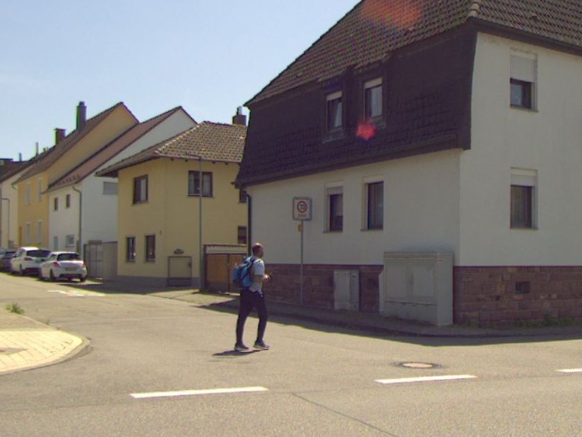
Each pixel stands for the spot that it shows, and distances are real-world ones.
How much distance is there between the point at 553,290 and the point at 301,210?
25.4 ft

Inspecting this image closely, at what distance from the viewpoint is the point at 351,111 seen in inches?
821

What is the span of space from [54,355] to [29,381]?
8.94 feet

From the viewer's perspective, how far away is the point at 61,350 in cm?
1117

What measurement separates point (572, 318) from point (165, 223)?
1932 centimetres

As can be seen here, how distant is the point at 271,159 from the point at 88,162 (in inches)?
1003

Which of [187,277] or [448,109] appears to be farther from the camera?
[187,277]

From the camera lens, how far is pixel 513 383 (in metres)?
8.72

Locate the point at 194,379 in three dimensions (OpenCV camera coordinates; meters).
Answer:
(-1.11, 1.80, 8.62)

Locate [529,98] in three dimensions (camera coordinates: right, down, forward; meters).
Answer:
(6.07, -2.92, 18.57)

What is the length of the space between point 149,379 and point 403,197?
11340 mm

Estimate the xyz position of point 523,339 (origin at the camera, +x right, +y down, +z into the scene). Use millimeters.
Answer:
(4607, 2308, 14312)

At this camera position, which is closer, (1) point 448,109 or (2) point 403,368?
(2) point 403,368

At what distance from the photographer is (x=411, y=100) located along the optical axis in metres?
18.5

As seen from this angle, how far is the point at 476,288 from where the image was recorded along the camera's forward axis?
17379 millimetres

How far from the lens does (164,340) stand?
13530mm

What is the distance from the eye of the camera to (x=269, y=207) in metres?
24.6

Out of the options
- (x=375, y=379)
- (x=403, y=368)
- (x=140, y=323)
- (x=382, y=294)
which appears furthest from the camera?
(x=382, y=294)

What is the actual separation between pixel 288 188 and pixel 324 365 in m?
13.8

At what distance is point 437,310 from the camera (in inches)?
664

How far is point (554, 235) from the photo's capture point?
18.8 metres

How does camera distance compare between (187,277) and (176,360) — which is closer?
(176,360)

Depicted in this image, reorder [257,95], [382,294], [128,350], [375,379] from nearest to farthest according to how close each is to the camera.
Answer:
[375,379]
[128,350]
[382,294]
[257,95]
